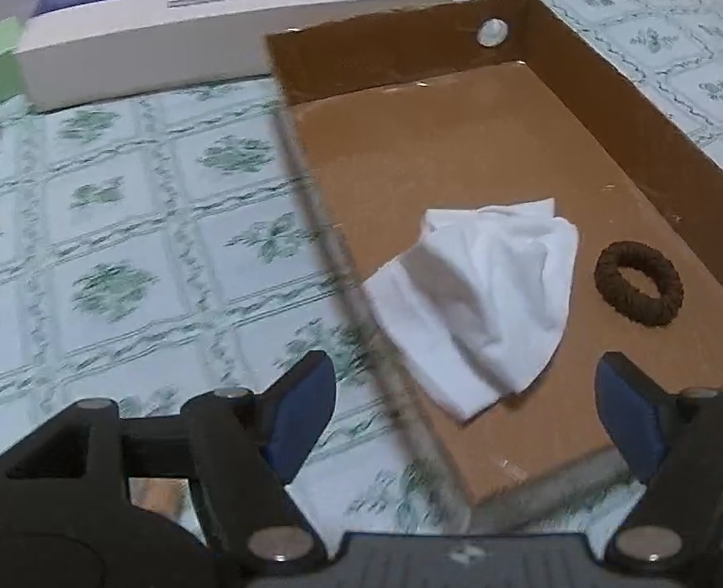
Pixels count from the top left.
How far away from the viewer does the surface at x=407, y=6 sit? 18.1 inches
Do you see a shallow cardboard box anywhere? yes
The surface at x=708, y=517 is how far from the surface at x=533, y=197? 13.6 inches
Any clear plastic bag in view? no
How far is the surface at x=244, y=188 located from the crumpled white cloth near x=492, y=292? 7.5 inches
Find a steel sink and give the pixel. not found
